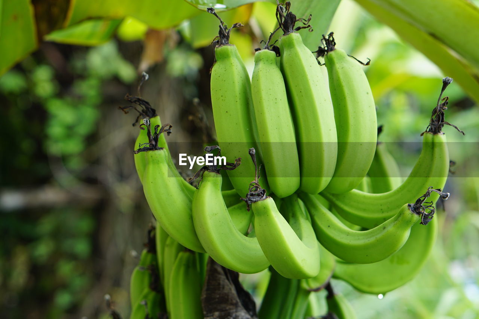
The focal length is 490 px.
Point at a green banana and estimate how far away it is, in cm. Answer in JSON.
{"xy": [308, 107], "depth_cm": 38.5}
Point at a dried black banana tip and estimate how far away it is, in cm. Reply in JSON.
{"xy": [254, 184], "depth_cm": 36.7}
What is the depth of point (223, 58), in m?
0.39
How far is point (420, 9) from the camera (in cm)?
51.9
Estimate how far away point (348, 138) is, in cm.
40.4
